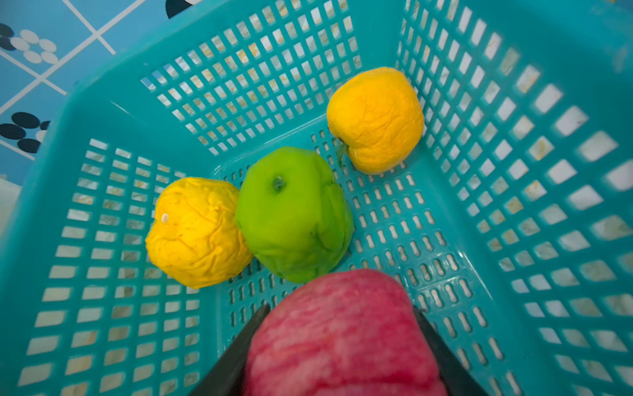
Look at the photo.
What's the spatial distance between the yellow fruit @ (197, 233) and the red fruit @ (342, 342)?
107 mm
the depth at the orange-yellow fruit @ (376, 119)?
129 mm
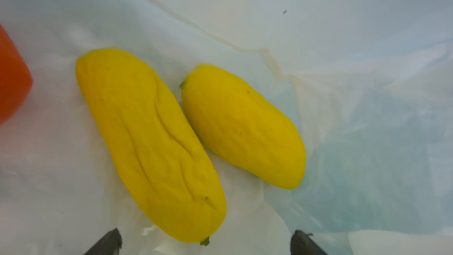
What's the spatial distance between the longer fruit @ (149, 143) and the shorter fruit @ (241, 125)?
61 mm
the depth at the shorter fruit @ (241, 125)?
129 mm
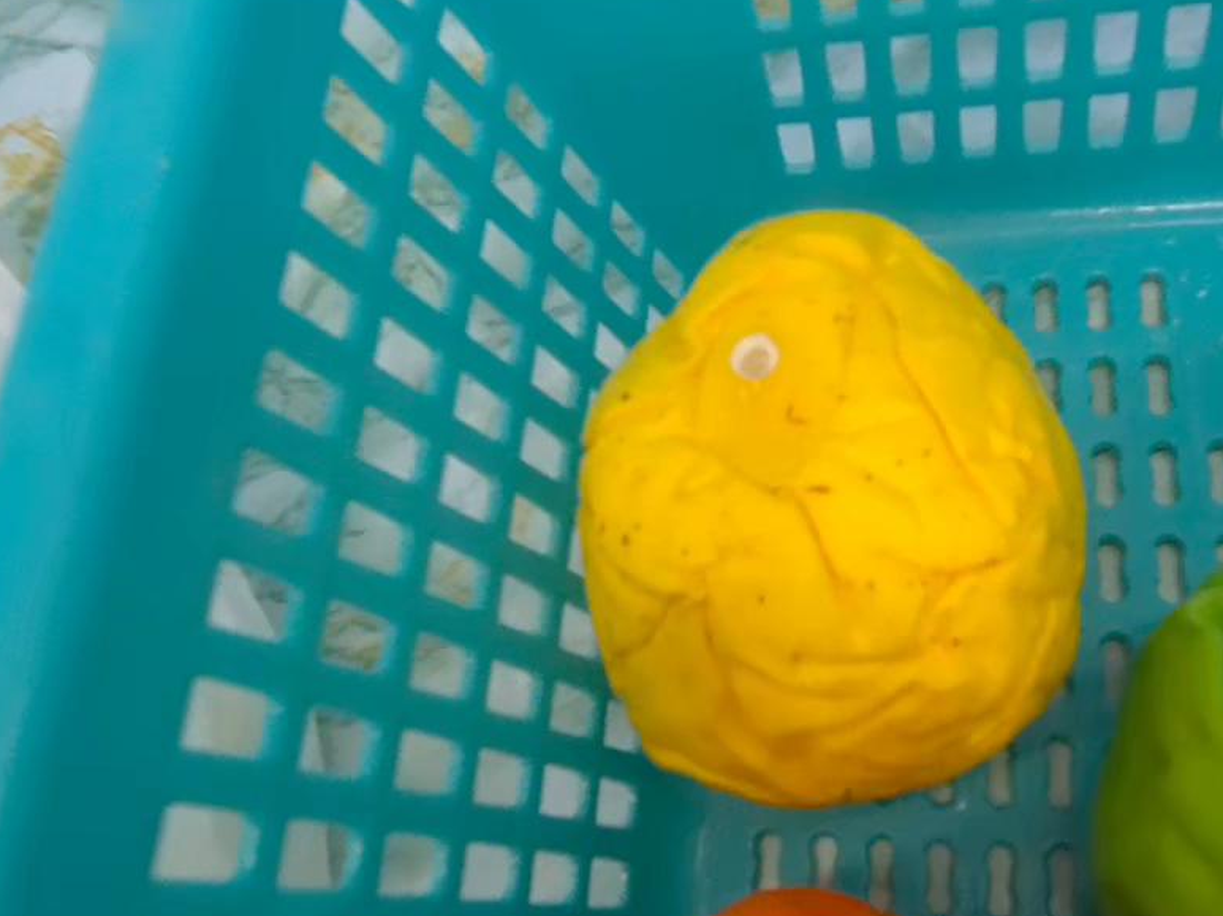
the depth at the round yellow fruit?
114 mm
